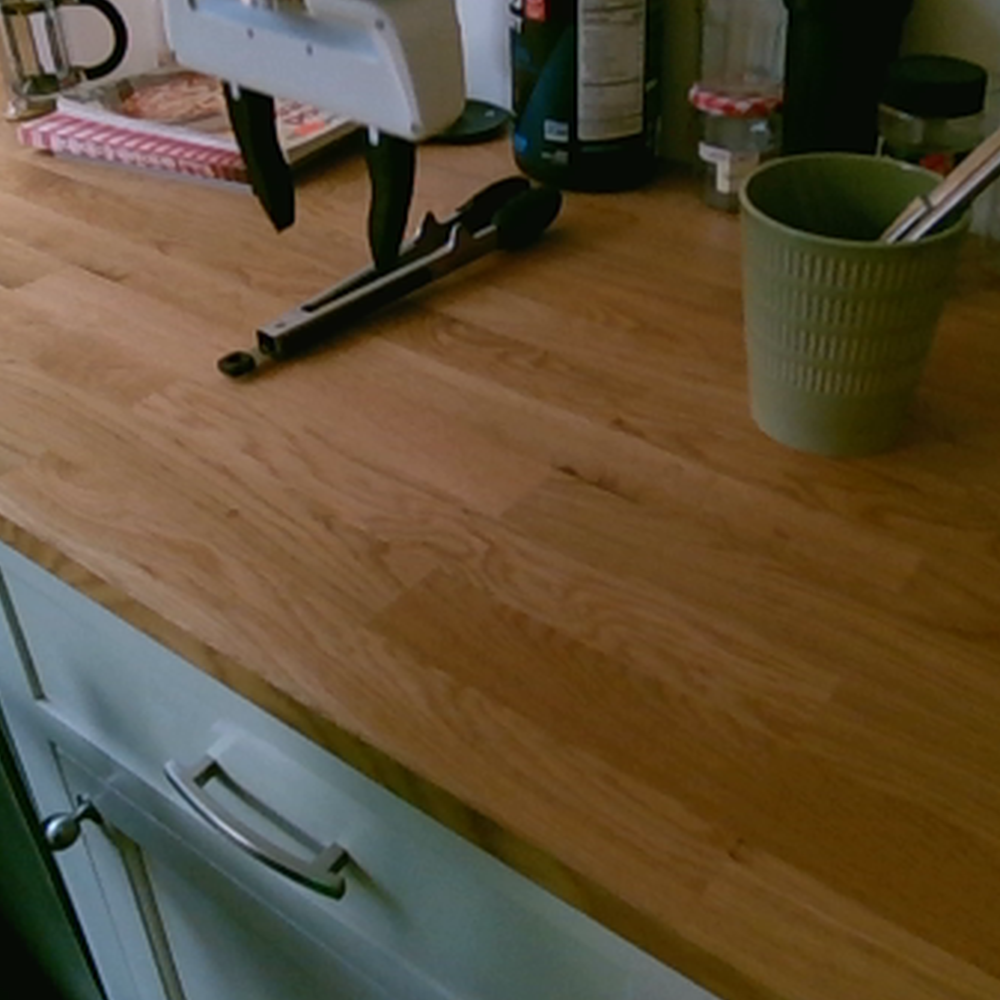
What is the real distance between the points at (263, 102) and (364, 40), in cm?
11.9
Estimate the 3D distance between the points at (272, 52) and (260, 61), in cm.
1.3
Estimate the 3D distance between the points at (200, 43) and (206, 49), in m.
0.005
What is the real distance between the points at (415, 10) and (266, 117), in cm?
16.1
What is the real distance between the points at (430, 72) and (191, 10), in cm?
17.3
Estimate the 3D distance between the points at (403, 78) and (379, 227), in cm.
11.1
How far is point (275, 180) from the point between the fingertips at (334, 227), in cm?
4.7
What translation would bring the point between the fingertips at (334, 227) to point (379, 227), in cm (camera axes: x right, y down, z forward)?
3.5, 0.5, -4.2
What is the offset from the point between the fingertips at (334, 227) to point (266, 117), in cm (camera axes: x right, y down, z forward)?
-3.6, -6.4, -2.4
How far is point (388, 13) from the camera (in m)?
0.58
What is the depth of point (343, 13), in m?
0.61
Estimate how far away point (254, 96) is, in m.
0.70
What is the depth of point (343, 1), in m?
0.60
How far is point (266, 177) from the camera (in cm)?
72.9
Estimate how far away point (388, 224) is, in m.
0.70
